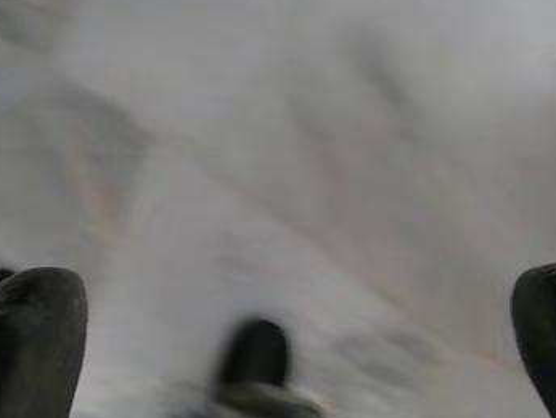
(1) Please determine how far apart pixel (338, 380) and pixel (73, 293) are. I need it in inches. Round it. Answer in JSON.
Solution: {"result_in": 22}
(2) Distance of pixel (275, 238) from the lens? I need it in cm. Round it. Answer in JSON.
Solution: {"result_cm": 62}
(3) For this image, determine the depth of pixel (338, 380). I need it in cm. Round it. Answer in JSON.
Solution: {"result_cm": 62}
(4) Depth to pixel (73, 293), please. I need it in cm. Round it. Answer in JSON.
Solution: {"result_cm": 9}
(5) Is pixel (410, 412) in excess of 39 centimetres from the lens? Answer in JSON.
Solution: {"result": true}
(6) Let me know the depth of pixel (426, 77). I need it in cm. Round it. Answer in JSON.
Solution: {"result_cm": 63}
